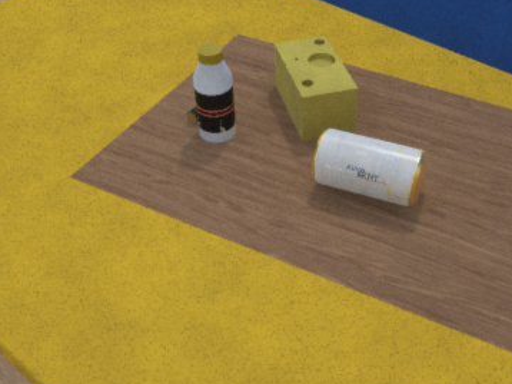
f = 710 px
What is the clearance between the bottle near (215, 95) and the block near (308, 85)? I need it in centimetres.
8
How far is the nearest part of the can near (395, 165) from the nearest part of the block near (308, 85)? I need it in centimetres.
5
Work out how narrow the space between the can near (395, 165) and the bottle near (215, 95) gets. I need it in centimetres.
13
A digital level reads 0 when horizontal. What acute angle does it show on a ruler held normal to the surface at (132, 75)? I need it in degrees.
90
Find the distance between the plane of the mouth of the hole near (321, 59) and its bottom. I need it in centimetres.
1
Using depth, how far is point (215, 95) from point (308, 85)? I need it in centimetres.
12
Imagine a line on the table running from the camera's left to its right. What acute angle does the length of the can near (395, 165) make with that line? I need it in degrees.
25
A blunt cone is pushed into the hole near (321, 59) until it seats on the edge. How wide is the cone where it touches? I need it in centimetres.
4
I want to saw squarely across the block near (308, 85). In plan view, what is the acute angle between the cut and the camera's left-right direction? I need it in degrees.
11
